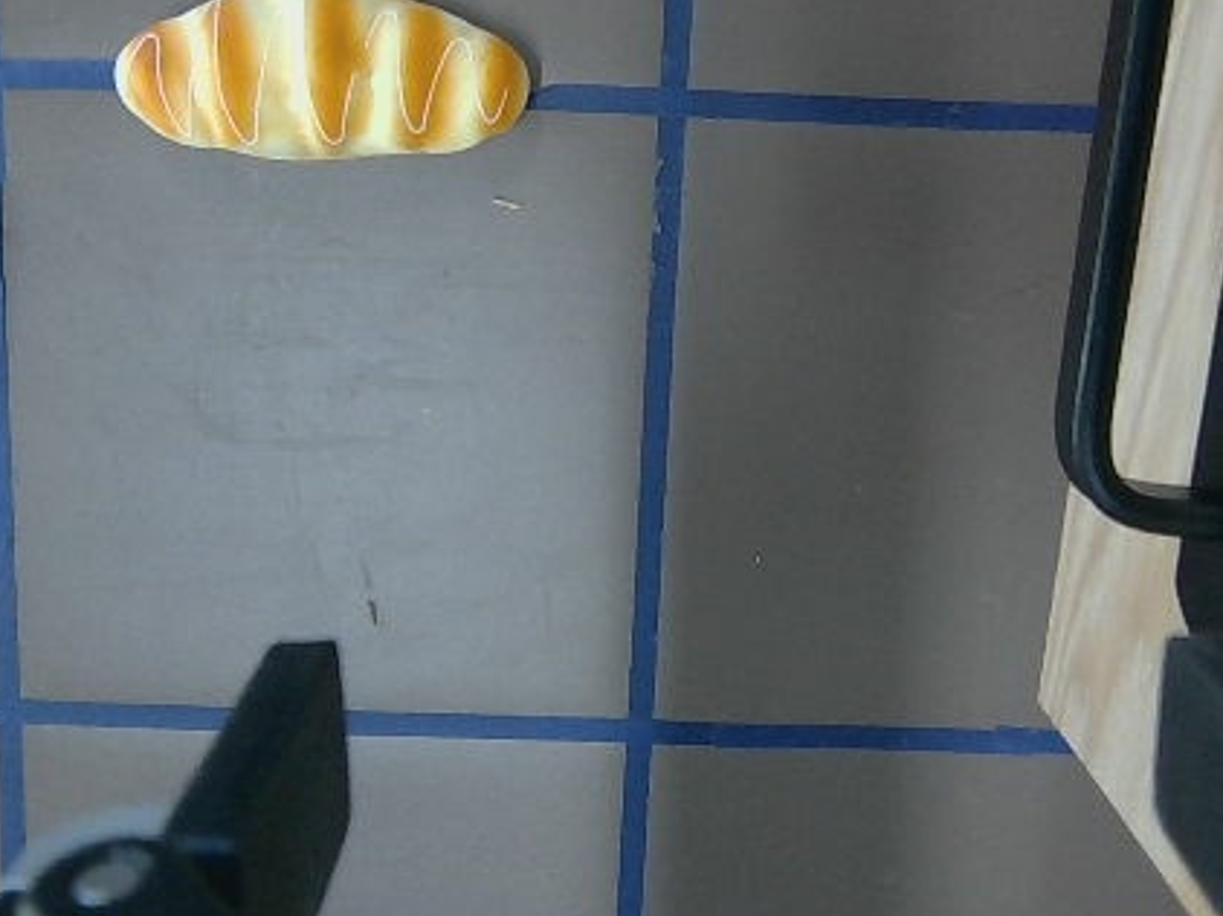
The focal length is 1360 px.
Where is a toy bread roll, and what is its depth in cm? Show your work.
Location: (302, 65)
Edge pixels: (117, 65), (523, 65)
Apparent size = 523 - 117 = 406 px
Real size: about 11.9 cm
Distance = focal length * real size / apparent size = 1360 * 11.9 / 406 = 39.9 cm
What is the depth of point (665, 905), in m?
0.48
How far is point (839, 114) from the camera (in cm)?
43.3
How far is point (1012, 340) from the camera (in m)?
0.45
